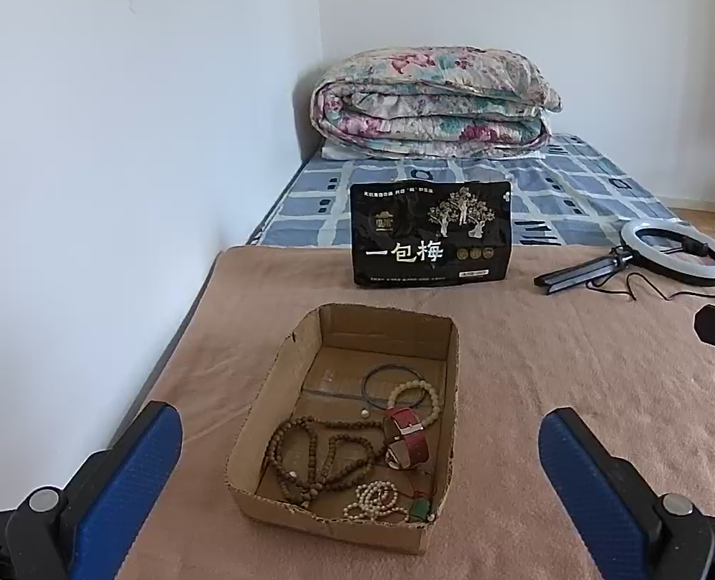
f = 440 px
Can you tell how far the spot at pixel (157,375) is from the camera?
around 53.6 cm
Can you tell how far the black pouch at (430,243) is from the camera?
around 63.0 cm
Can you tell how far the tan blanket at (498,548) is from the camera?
around 31.1 cm
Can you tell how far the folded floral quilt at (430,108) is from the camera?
around 120.1 cm
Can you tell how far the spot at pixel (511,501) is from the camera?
around 34.8 cm
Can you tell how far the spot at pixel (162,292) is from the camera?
around 56.1 cm
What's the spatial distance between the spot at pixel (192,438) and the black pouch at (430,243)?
around 41.1 cm
